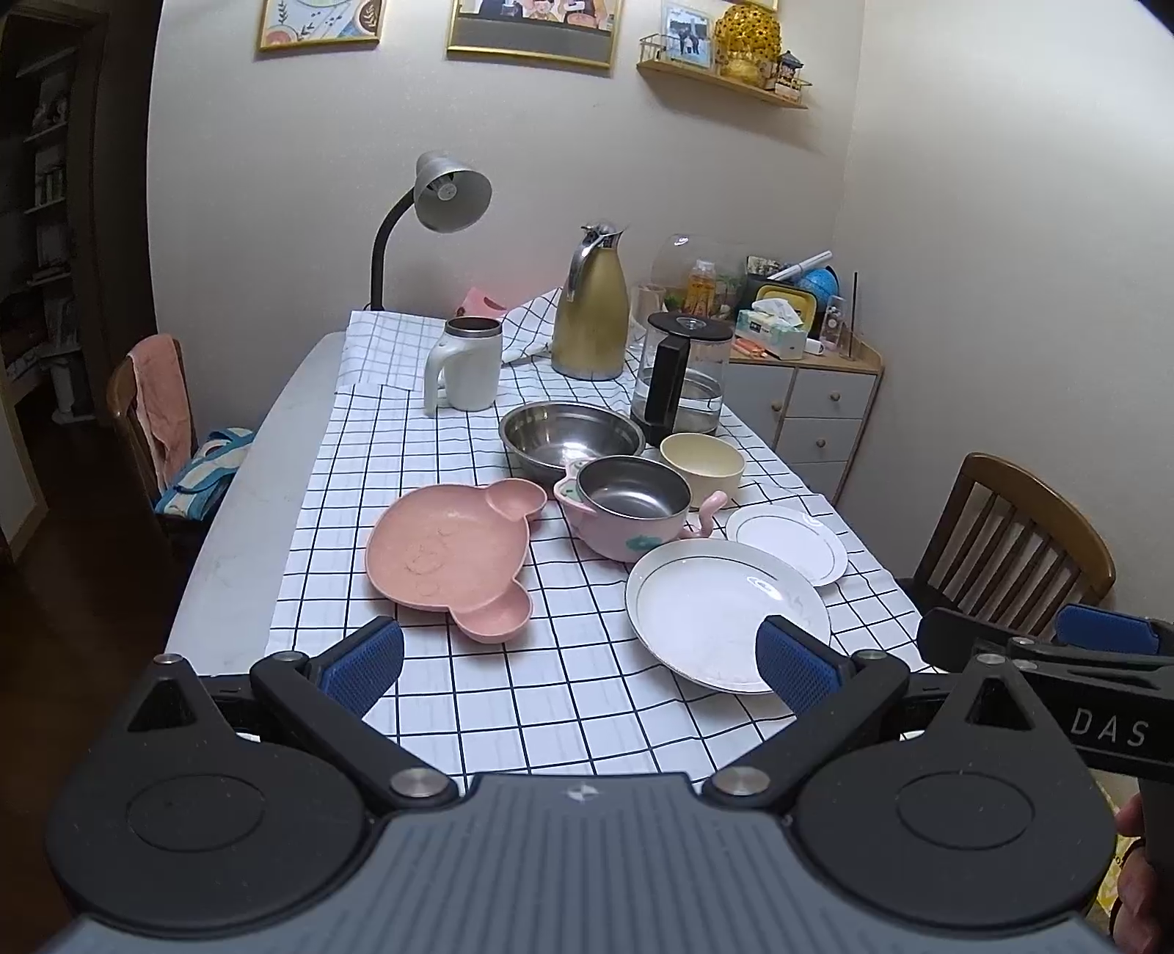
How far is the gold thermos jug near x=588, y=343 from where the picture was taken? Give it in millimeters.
979 mm
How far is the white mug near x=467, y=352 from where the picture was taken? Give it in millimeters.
783 mm
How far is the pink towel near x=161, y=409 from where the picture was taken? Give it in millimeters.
980 mm
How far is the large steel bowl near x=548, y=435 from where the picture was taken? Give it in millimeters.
750 mm
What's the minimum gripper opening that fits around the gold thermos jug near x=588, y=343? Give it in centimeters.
12.4 cm
